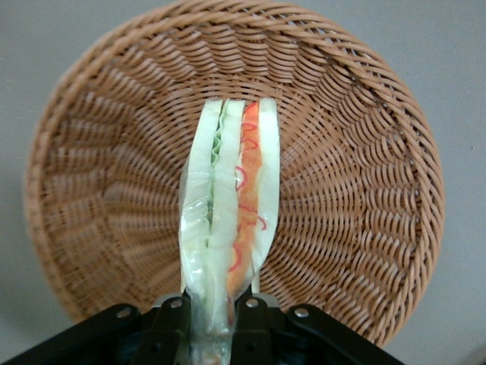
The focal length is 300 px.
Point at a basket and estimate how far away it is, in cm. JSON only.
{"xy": [364, 152], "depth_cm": 22.2}
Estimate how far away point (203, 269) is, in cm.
13.2
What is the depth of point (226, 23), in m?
0.181
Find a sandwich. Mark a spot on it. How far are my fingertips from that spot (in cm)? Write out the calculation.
Where the fingertips would meet: at (223, 280), depth ≈ 16.3 cm
Sandwich: at (228, 220), depth ≈ 14.1 cm
Forward = object depth − fingertip depth = 14.1 − 16.3 = -2.2 cm
Right of the fingertips ≈ 0.4 cm
Down from the fingertips ≈ -3.6 cm
Straight-line distance = √(forward² + right² + down²) = √((-2.2)² + 0.4² + (-3.6)²) = 4.2 cm
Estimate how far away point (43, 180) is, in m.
0.211
